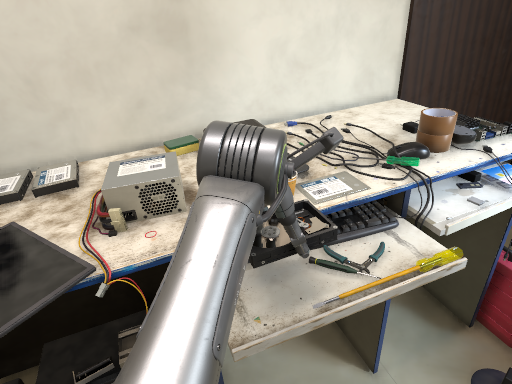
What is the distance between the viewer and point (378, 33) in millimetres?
1197

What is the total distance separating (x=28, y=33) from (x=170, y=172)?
1.838 ft

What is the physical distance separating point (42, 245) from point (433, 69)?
1465 mm

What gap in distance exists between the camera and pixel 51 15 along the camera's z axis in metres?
0.84

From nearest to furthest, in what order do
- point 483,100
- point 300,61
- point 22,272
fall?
point 22,272, point 300,61, point 483,100

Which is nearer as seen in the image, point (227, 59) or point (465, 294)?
point (227, 59)

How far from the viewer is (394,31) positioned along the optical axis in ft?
4.00

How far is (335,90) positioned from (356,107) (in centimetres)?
11.1

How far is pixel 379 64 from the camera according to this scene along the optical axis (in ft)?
4.12

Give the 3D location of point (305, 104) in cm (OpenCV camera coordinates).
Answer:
(18.3, -32.4, 121.7)

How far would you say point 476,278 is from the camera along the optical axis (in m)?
1.17

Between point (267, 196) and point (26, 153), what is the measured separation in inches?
37.59

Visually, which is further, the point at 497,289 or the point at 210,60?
the point at 497,289

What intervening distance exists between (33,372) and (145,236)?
1030mm

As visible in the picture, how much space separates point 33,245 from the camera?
0.63 meters

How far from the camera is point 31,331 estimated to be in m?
1.17

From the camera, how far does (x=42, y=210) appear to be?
762 mm

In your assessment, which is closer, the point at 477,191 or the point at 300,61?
the point at 477,191

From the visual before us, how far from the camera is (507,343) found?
1.17 m

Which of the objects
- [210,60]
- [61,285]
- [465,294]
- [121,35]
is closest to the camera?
[61,285]

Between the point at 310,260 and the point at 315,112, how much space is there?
2.409 ft

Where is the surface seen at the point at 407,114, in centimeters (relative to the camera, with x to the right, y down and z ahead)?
(53.3, -27.3, 115.8)

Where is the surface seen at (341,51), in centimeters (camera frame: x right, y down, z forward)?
(30.5, -50.2, 117.5)
